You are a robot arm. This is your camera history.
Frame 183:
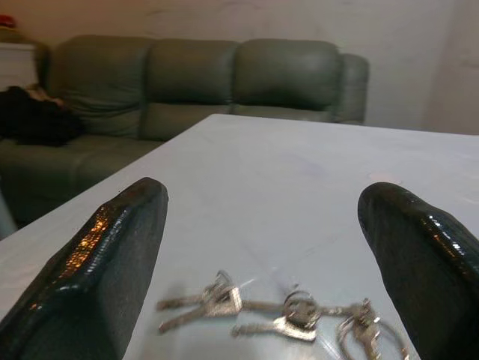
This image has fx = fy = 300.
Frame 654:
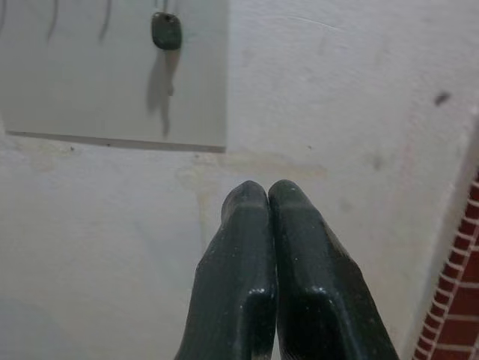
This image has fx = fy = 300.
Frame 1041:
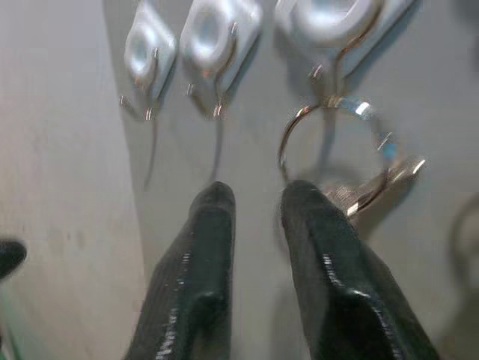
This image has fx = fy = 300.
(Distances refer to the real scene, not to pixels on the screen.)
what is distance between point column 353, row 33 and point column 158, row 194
approx. 0.168 m
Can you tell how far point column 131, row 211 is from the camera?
approx. 0.263 m
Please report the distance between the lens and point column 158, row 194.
approx. 0.226 m
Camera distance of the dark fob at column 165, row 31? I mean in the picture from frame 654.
approx. 0.315 m
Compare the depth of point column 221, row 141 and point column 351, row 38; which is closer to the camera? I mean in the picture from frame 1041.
point column 351, row 38
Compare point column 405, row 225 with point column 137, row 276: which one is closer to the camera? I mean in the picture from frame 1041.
point column 405, row 225
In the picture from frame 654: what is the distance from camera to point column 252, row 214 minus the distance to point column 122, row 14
approx. -0.246 m
